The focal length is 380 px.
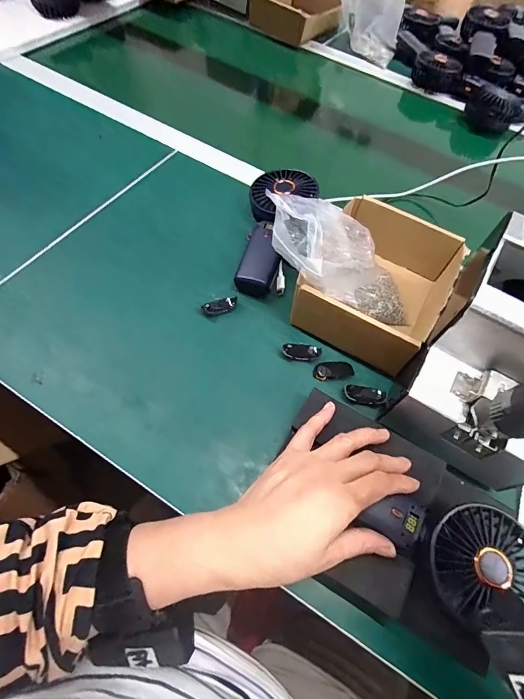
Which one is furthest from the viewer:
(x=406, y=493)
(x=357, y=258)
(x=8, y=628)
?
(x=357, y=258)

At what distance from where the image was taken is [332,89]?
2.940ft

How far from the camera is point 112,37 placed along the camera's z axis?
88.1 centimetres

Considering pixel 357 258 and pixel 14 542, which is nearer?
pixel 14 542

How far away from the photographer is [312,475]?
11.11 inches

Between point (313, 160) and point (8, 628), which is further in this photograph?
point (313, 160)

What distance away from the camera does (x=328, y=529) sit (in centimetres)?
26.4

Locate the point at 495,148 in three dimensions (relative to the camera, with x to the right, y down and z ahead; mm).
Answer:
(436, -376, 705)

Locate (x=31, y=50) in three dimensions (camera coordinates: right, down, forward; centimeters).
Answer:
(-45.1, -58.6, 73.8)

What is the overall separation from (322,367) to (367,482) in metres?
0.145

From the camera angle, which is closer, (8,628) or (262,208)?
(8,628)

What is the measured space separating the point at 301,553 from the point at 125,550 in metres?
0.121

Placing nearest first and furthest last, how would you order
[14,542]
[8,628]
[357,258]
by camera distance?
[8,628], [14,542], [357,258]

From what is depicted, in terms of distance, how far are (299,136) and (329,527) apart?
4.561 feet

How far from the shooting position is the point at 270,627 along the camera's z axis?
0.498m

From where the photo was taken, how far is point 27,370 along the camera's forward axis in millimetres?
384

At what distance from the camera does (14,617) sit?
0.231 metres

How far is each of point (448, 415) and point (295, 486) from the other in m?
0.141

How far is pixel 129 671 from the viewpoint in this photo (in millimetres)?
268

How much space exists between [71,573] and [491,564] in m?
0.299

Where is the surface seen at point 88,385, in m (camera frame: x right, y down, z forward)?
(-0.175, 0.036, 0.381)

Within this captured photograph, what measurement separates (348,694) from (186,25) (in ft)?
4.147

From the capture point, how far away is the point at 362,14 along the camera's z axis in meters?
0.756
